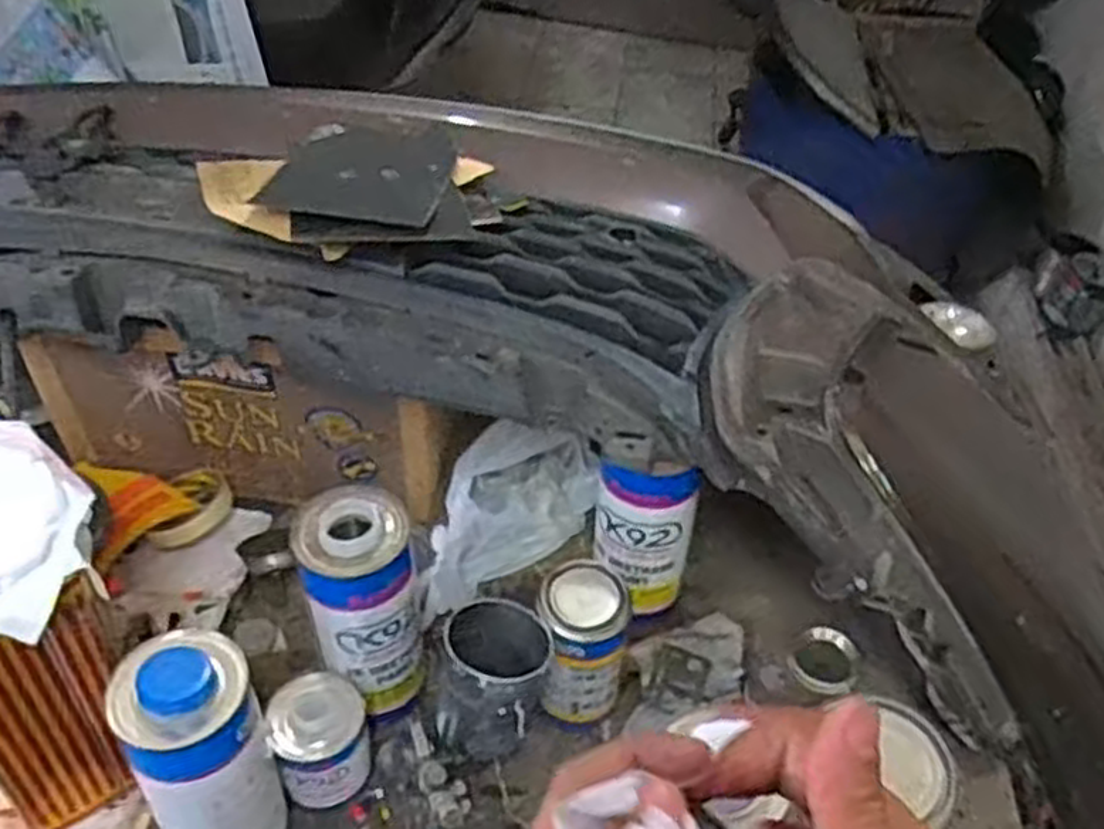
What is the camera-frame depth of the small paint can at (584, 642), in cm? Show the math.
Opposite edges: (584, 559), (584, 726)
Actual size across the line of sight ≈ 13.2 cm
Apparent size = 726 - 559 = 167 px
Focal length ≈ 980 px
Depth = focal length · actual size / apparent size = 980 · 13.2 / 167 = 77.5 cm
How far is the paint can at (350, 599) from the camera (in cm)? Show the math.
Opposite edges: (336, 487), (399, 708)
Actual size across the line of sight ≈ 17.6 cm
Apparent size = √((399 - 336)² + (708 - 487)²) = 230 px
Depth = focal length · actual size / apparent size = 980 · 17.6 / 230 = 75.0 cm
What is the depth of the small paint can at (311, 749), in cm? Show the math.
Opposite edges: (318, 671), (318, 810)
Actual size across the line of sight ≈ 10.4 cm
Apparent size = 810 - 671 = 139 px
Depth = focal length · actual size / apparent size = 980 · 10.4 / 139 = 73.3 cm
